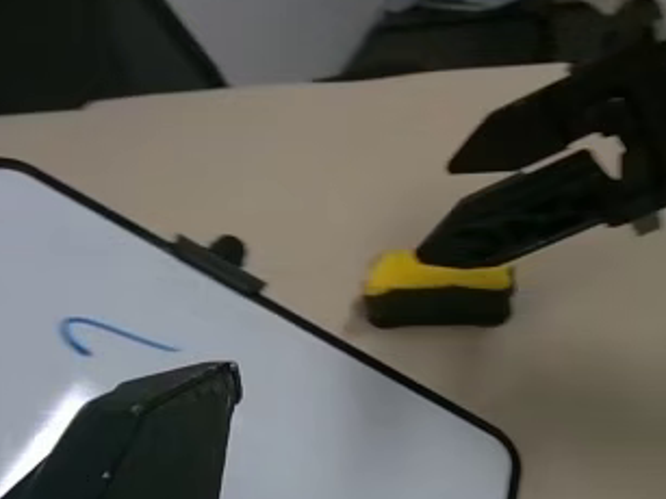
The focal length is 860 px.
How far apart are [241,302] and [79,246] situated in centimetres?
5.6

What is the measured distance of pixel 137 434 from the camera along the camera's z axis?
0.247ft

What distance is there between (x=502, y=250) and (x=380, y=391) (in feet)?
0.22

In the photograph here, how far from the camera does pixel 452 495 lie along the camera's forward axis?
0.29m

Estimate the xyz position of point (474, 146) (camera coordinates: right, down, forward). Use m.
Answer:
(0.050, -0.036, 0.304)

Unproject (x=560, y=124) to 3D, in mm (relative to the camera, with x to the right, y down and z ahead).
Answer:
(75, -41, 282)

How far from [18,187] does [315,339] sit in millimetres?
108

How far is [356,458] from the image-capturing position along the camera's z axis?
287 millimetres

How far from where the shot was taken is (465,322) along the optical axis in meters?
0.40

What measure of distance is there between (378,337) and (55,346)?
0.18m

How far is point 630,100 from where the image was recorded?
26.7 centimetres

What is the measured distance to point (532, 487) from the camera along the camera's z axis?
0.976 ft

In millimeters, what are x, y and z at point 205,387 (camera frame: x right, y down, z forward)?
(-14, 15, 95)

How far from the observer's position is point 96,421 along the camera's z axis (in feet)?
0.26

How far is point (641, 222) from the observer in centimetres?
29.0

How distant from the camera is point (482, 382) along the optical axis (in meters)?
0.36
